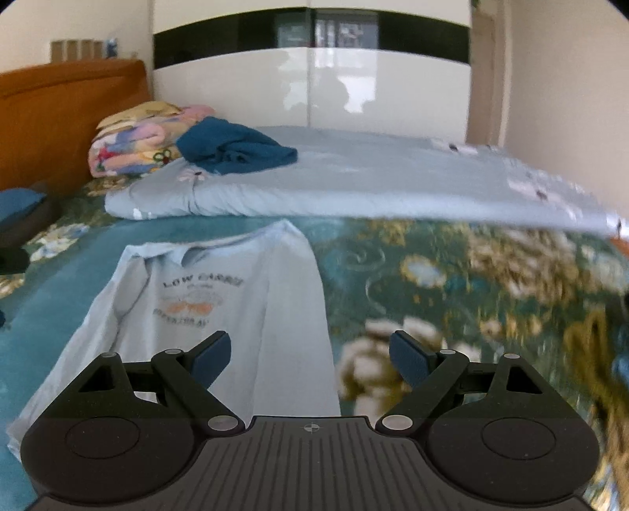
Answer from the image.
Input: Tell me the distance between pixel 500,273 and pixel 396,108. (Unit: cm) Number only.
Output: 153.0
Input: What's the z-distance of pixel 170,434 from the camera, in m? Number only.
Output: 0.049
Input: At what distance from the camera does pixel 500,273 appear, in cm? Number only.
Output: 40.0
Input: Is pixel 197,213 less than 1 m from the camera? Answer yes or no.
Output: yes
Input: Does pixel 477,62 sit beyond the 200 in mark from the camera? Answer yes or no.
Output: no
